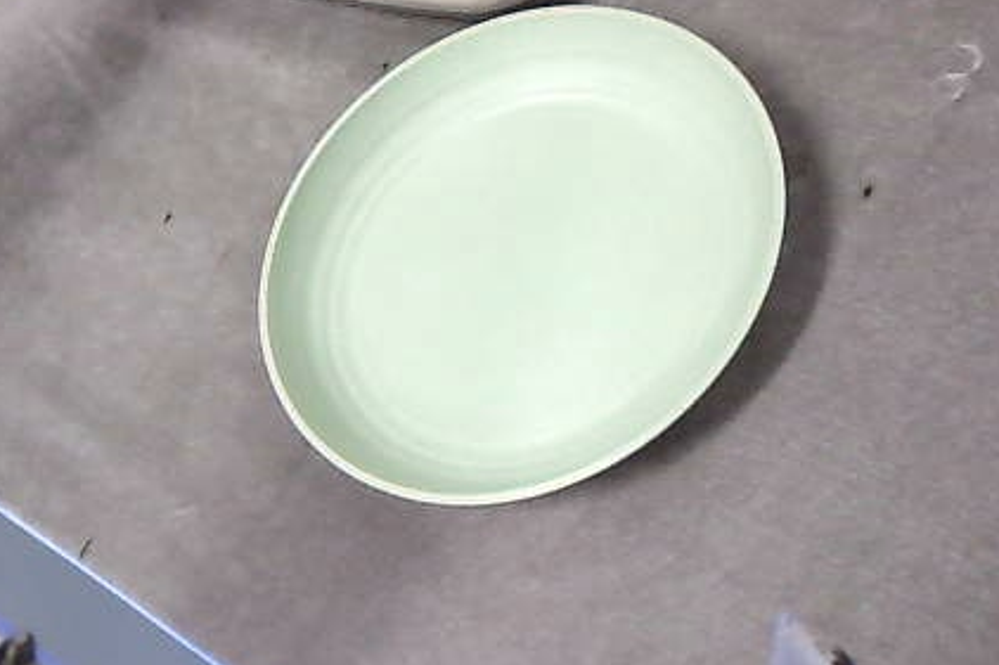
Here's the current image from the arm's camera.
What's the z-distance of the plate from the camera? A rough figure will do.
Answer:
401 mm
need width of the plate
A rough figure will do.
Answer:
195 mm
